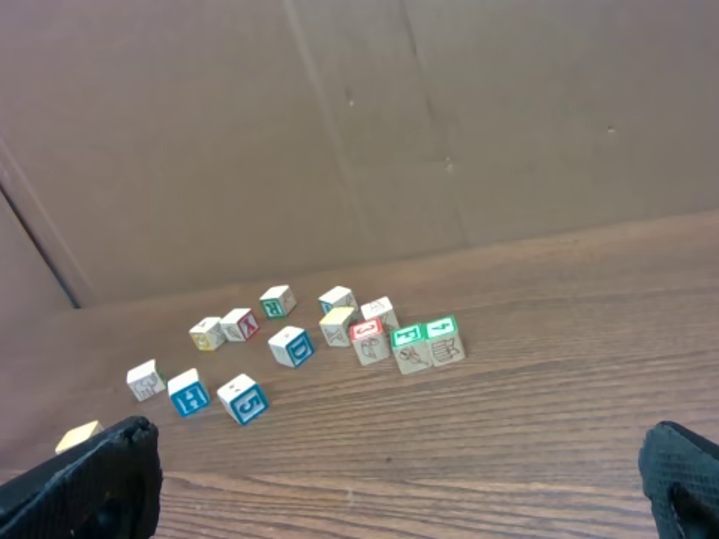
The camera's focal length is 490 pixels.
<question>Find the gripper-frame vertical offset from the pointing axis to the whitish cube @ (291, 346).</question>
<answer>213 millimeters down</answer>
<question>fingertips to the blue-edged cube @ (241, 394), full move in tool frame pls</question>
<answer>157 millimeters to the left, 217 millimeters down, 280 millimeters forward</answer>
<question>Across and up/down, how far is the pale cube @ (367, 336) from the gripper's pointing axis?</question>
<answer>45 millimeters to the left, 181 millimeters down</answer>
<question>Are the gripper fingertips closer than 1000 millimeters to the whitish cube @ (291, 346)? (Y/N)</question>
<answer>Y</answer>
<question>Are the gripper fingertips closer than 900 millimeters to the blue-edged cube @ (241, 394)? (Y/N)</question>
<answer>Y</answer>
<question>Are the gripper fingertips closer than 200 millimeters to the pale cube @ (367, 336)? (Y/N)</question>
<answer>N</answer>
